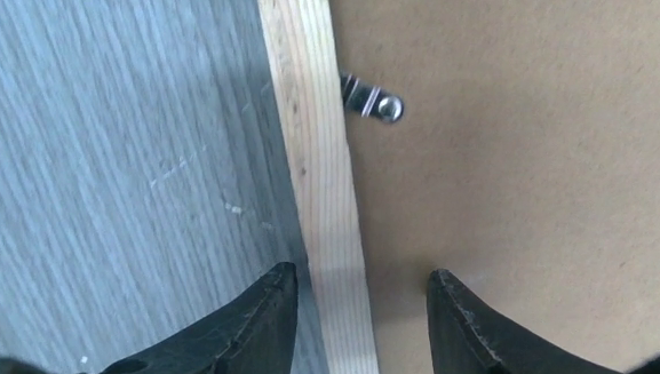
The range from the camera to pixel (444, 79) is 13 centimetres.
The range from the camera to pixel (405, 64) is 13 centimetres.
The range from the camera to pixel (494, 188) is 14 centimetres.
The range from the camera to pixel (100, 142) is 14 centimetres.
